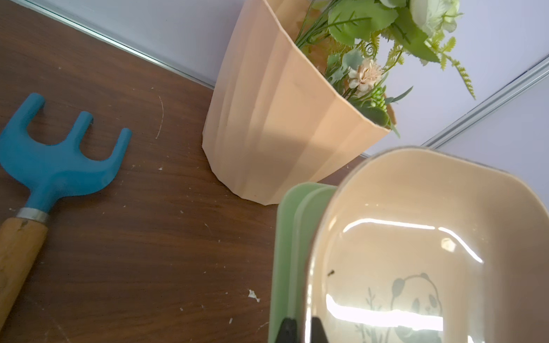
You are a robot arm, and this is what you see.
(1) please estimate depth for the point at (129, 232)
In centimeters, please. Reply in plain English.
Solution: The distance from the camera to the point at (129, 232) is 22.2 cm.
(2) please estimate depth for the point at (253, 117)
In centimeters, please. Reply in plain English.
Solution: The distance from the camera to the point at (253, 117) is 22.3 cm.
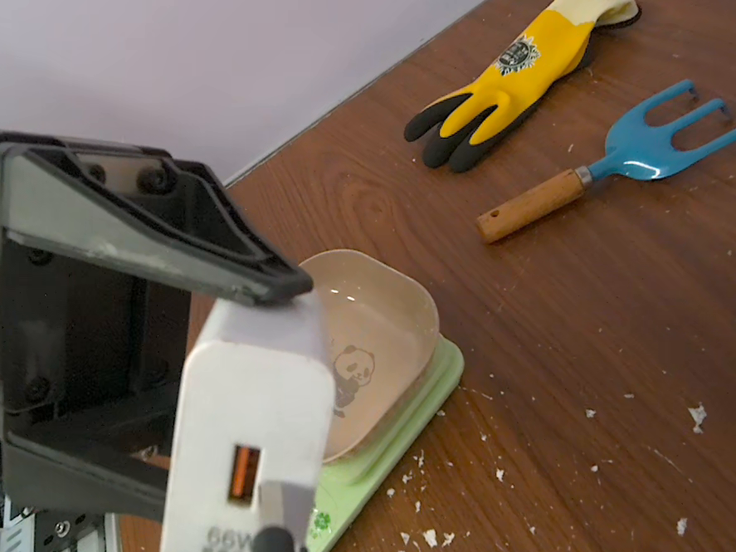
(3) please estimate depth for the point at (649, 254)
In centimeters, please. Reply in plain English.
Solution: The distance from the camera to the point at (649, 254) is 43.4 cm.
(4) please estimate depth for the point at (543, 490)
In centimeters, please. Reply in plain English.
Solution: The distance from the camera to the point at (543, 490) is 36.1 cm.
